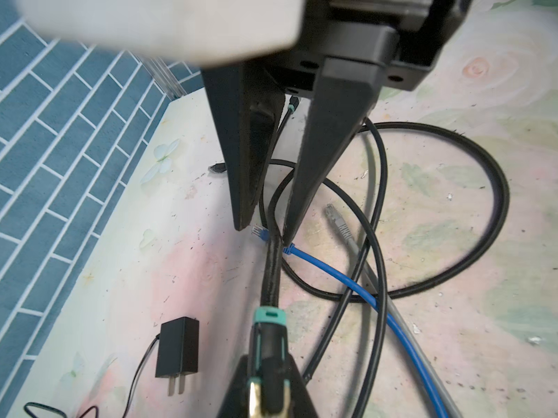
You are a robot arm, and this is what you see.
farther from lens, point (466, 11) or point (315, 279) ... Point (315, 279)
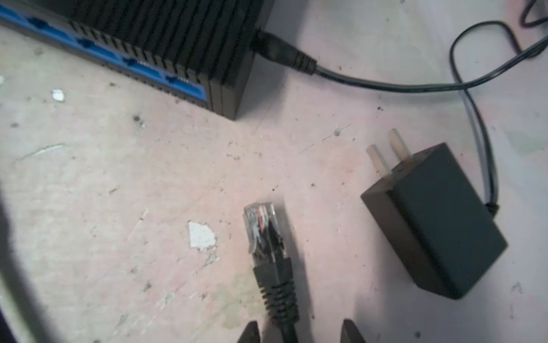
farther from lens, point (318, 188) or point (419, 232) ... Point (318, 188)
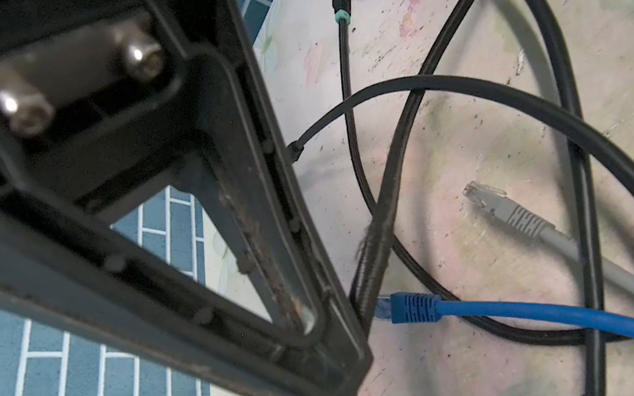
farther from lens, point (489, 36) or point (352, 140) ... Point (352, 140)
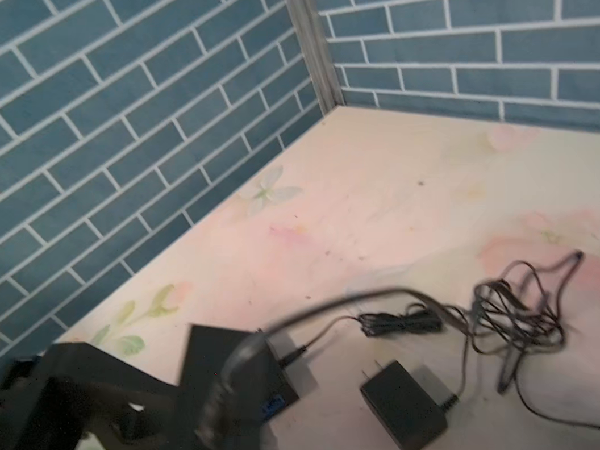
farther from lens, point (448, 50) or point (187, 421) ... Point (448, 50)
